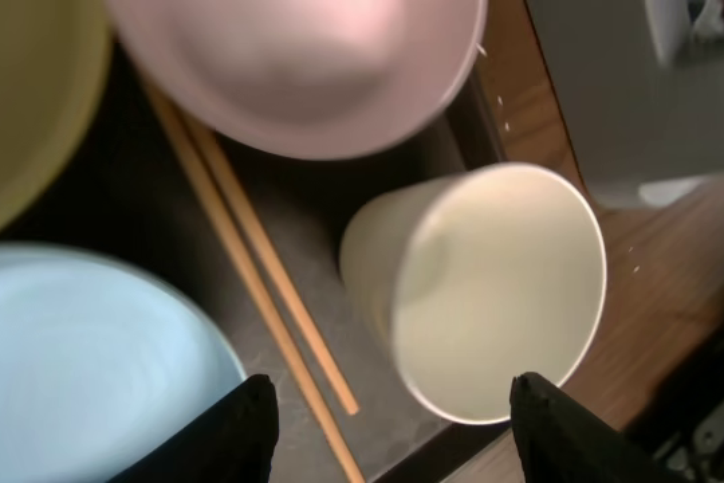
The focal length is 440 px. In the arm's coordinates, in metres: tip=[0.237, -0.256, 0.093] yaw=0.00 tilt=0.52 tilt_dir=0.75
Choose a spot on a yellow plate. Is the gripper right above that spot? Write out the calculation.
Yellow plate: at (34, 42)
Spot straight below the gripper: (299, 295)
Offset right in the image ≈ -0.087 m
Offset up in the image ≈ 0.094 m
Image right, in the arm's axes = (cos(yaw), sin(yaw)) = (cos(0.00), sin(0.00)) = (1.000, 0.000)
Image up, in the arm's axes = (-sin(yaw), cos(yaw)) = (0.000, 1.000)
Move = offset right × image right + offset up × image up = -0.087 × (1.000, 0.000) + 0.094 × (0.000, 1.000) = (-0.087, 0.094) m
Goal = tip + move = (0.237, -0.256) + (-0.087, 0.094) = (0.150, -0.162) m
Length of the move = √((-0.087)² + 0.094²) = 0.128 m
Lined up (within 0.02 m)? 0.128 ≥ 0.02, so no
